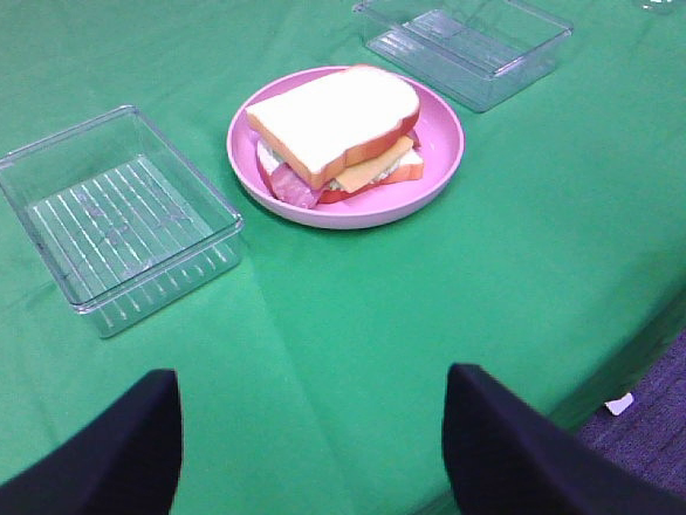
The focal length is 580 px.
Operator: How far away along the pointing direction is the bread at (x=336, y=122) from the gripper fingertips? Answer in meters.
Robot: 0.393 meters
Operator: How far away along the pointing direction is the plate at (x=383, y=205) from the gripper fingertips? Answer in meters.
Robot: 0.373 meters
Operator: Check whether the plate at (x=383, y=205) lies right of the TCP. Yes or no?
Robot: yes
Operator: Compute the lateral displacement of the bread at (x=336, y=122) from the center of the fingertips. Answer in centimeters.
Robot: right by 2.9 centimeters
